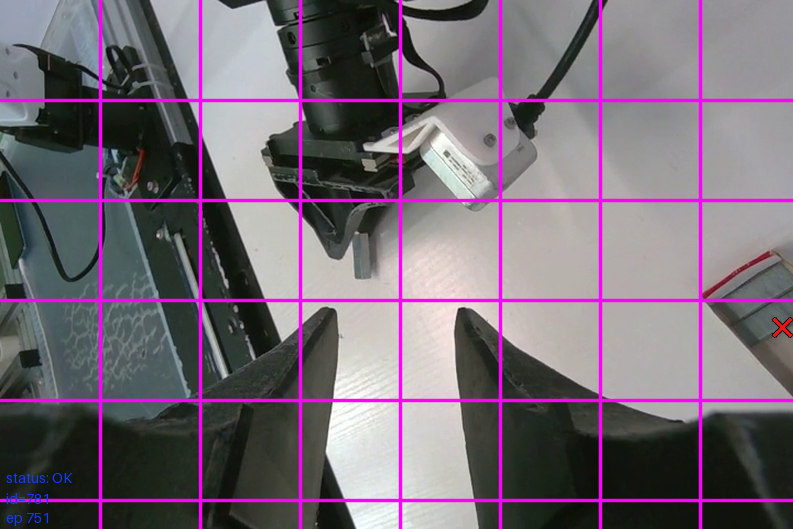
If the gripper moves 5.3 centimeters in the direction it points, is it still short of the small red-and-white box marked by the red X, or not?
No
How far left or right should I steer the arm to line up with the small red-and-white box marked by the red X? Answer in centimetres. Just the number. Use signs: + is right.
18.3
